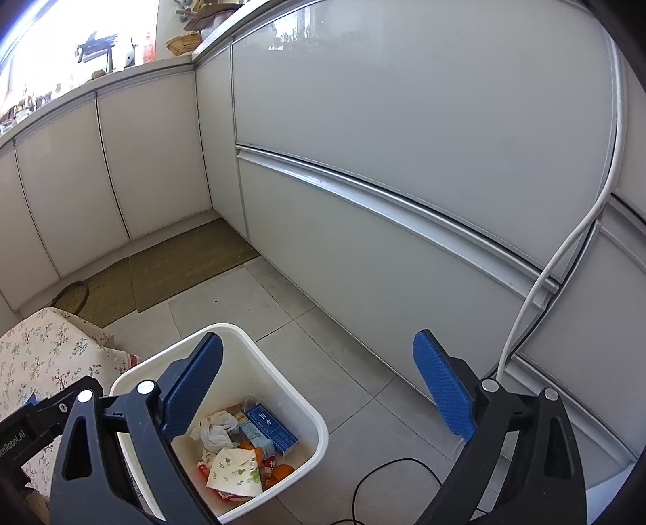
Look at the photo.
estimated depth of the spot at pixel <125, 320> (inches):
24.3
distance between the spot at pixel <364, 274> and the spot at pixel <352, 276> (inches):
1.2
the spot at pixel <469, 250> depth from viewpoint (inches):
9.5
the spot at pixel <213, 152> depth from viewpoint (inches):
30.0
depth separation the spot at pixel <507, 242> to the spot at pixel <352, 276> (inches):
9.2
